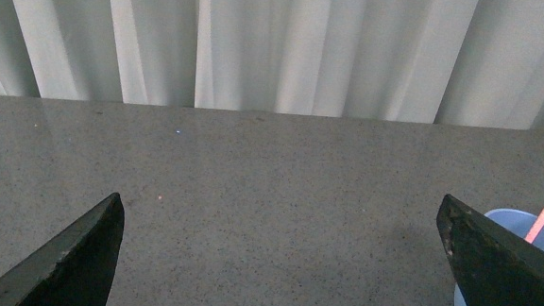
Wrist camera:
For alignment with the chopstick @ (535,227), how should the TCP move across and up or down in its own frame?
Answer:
8.8 inches to the right and 5.8 inches down
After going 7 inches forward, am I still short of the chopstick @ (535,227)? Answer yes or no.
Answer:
No
